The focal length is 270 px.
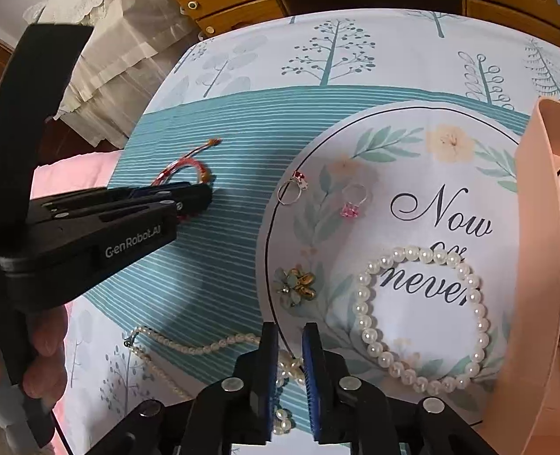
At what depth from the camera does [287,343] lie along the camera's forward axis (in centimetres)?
13.5

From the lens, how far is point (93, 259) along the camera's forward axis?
76 mm

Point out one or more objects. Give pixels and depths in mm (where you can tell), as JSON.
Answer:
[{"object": "round printed mat", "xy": [408, 148], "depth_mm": 147}, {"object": "pearl bracelet", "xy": [422, 315]}, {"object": "long pearl necklace", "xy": [197, 349]}, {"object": "flower brooch", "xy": [296, 284], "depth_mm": 145}, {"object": "peach tray", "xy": [537, 271]}]

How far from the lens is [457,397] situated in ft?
0.298

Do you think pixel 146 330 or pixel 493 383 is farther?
pixel 146 330

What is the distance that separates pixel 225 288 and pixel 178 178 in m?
0.110

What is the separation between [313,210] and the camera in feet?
0.516

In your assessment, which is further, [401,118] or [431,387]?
[401,118]

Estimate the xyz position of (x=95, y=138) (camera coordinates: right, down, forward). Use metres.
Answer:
(-1.465, -0.768, 1.726)

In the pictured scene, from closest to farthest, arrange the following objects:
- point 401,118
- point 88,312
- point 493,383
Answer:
point 493,383 → point 401,118 → point 88,312

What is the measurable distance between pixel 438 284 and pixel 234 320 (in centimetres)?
11.6

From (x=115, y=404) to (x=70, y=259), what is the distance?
193 millimetres

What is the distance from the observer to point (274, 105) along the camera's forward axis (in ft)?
0.672

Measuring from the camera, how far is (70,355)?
0.218 meters

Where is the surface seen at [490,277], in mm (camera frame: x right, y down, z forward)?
(106, 21, 105)

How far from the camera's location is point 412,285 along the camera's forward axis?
0.121m

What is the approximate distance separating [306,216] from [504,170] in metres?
0.128

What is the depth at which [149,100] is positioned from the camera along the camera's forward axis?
110.9 centimetres
